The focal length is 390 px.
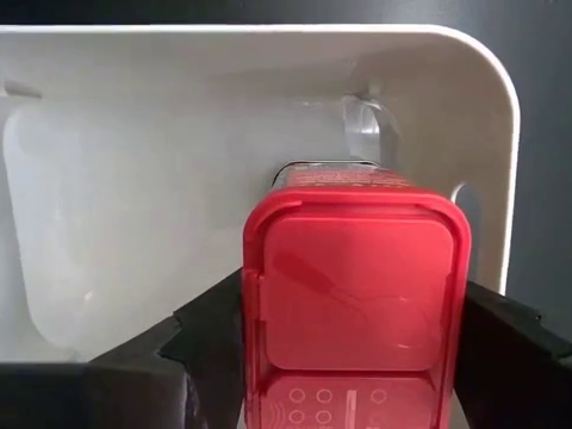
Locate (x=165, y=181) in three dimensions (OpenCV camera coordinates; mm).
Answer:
(-55, -15, 181)

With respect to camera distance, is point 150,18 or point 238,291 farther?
point 150,18

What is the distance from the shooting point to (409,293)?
0.249ft

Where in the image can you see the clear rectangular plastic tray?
[100,179]

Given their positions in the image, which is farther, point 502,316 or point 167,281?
point 167,281

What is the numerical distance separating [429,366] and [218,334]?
0.146ft

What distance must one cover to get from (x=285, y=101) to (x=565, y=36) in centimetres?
12.7

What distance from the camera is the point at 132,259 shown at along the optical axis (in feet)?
0.621

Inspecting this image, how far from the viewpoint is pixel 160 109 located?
0.175 metres

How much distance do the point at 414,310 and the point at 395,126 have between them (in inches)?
4.50

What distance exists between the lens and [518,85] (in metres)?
0.167

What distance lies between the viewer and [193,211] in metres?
0.183

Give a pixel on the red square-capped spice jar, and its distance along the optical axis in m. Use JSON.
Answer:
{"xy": [353, 297], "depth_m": 0.077}

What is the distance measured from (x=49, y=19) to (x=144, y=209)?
0.295 feet

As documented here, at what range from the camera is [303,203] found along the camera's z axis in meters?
0.075

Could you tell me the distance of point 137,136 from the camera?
17.8 cm

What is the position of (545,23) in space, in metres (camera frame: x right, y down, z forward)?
(0.114, -0.084, 0.162)

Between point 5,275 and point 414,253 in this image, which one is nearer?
point 414,253

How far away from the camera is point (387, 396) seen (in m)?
0.081
